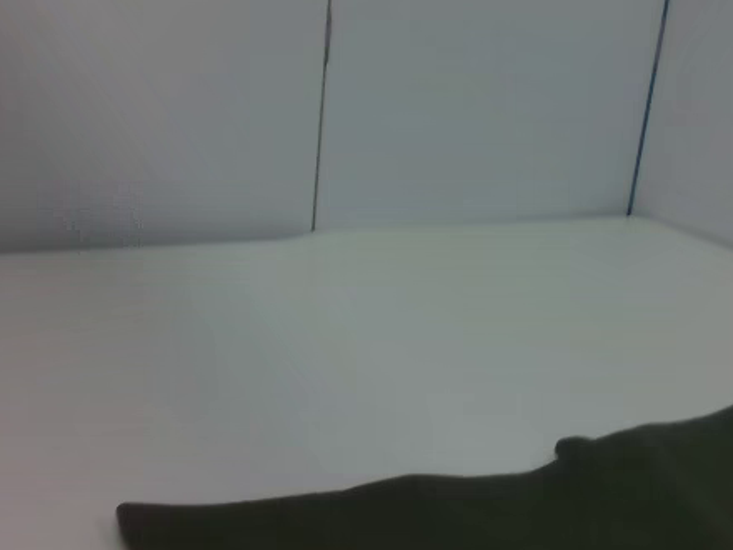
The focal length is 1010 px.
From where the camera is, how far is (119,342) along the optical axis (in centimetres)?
64.7

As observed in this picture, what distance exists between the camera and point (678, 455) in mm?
563

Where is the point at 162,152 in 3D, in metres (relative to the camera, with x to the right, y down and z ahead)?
(-0.168, -0.101, 0.832)

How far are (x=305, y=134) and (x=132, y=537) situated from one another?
20.10 inches

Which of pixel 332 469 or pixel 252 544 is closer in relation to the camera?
pixel 252 544

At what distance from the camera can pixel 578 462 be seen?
0.539 m

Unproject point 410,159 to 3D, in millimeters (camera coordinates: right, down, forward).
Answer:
(41, -109, 949)

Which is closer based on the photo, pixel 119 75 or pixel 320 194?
pixel 119 75

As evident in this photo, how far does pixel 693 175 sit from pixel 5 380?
72.8 cm

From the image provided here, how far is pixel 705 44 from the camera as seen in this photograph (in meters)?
1.014

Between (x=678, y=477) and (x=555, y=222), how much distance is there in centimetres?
53.5

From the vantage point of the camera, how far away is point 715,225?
40.46 inches

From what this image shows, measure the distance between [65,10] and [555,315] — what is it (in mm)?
436

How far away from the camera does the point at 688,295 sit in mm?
856

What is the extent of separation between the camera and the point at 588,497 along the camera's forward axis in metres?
0.502

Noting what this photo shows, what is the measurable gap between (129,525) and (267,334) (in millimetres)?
249

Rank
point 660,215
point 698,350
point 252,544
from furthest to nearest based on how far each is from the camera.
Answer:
point 660,215
point 698,350
point 252,544

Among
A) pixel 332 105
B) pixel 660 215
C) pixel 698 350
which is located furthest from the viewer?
pixel 660 215

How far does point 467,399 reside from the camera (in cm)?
61.5

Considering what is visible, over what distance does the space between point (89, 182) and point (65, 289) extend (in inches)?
4.62

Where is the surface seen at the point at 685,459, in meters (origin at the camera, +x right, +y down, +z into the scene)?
(0.173, 0.100, 0.560)

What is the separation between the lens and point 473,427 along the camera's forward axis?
578mm

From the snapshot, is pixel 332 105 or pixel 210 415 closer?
pixel 210 415
